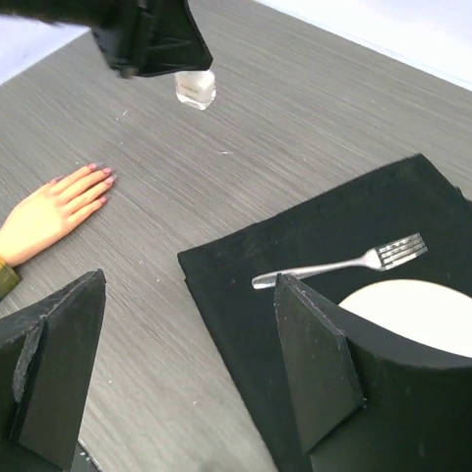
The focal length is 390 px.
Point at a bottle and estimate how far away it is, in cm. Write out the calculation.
Location: (195, 84)
Edge pixels: (176, 91), (215, 89)
Size in the image = sqrt((215 - 176)^2 + (91 - 89)^2) = 39 px
True size ≈ 3.8 cm
Depth = focal length * true size / size in the image = 390 * 3.8 / 39 = 38.0 cm
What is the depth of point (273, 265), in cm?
44.7
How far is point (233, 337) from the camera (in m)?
0.409
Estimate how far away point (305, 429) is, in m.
0.106
